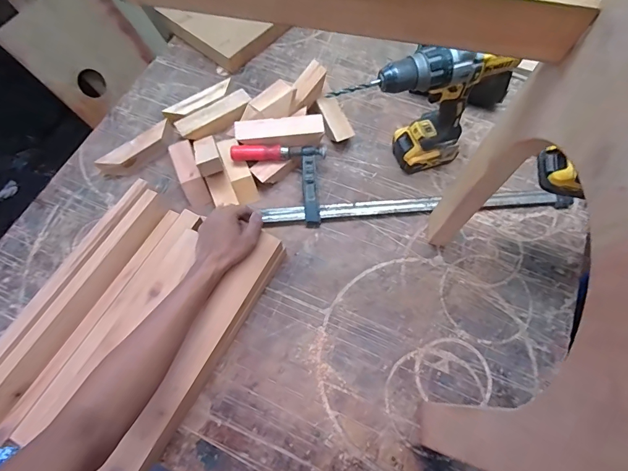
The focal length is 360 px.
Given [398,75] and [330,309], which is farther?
[330,309]

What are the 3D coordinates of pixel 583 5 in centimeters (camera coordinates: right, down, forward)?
(20.9, -17.9, 28.3)

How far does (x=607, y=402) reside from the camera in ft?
0.715

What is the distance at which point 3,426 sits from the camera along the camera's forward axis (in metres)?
0.496

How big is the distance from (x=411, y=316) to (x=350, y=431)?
201 millimetres

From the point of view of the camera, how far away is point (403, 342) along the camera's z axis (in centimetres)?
59.1

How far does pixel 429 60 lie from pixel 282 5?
249mm

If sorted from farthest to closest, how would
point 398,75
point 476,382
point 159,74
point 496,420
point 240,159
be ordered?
1. point 159,74
2. point 240,159
3. point 476,382
4. point 398,75
5. point 496,420

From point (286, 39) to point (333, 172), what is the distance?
385 mm

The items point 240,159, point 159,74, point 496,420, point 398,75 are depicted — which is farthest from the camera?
point 159,74

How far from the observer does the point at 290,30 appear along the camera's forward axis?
0.865 m

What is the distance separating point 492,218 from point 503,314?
0.181 metres

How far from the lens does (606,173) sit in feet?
0.809

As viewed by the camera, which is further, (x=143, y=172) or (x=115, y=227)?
(x=143, y=172)

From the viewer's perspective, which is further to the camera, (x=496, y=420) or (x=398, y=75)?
(x=398, y=75)

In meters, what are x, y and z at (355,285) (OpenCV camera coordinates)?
(0.071, 0.086, 0.628)

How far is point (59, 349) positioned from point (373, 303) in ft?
1.596

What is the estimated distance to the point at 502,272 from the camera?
636mm

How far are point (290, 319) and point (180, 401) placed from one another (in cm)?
19.8

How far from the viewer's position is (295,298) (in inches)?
24.35

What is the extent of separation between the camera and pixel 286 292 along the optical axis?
0.620m

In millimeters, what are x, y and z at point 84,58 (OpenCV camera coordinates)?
(-950, -732, 1504)

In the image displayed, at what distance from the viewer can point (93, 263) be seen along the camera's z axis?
0.563 meters
